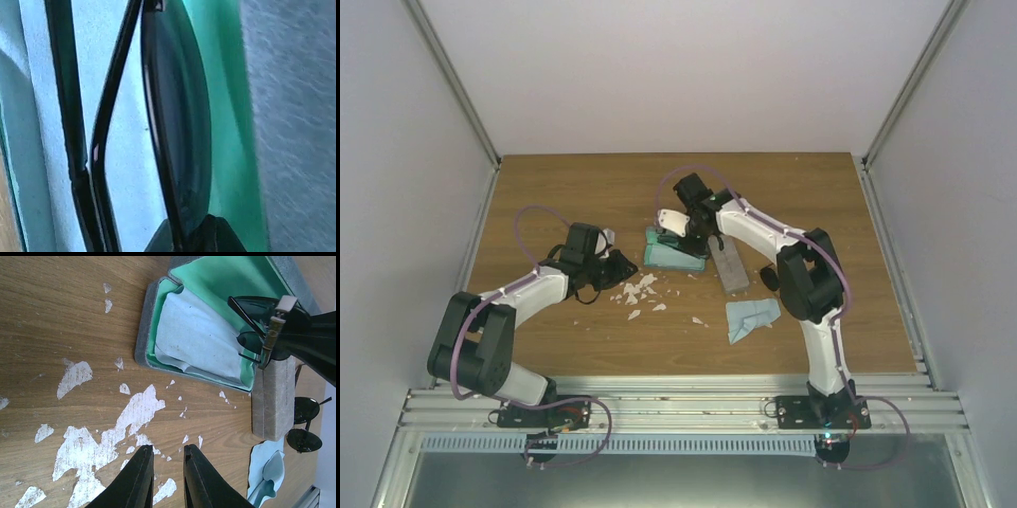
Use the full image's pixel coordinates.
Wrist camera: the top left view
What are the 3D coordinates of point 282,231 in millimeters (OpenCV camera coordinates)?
(20, 18, 67)

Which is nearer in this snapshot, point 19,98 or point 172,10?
point 172,10

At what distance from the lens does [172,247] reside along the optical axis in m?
0.077

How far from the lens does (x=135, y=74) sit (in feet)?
0.450

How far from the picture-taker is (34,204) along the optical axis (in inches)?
5.27

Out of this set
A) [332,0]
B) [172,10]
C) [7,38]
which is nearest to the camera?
[332,0]

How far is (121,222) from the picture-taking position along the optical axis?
146 mm

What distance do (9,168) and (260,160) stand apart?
91 mm

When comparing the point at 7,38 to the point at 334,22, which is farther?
the point at 7,38

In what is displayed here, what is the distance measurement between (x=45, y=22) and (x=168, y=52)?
6.8 centimetres

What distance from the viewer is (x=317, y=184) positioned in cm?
6.6

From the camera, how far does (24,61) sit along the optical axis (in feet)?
0.423

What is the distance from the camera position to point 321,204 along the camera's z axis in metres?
0.066

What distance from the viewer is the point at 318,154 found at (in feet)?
0.212

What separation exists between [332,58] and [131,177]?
9.5 cm

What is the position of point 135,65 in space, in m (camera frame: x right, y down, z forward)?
(-0.011, -0.021, 0.137)

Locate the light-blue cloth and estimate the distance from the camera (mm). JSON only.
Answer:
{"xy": [42, 115], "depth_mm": 135}

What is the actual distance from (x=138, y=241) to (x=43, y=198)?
1.50 inches
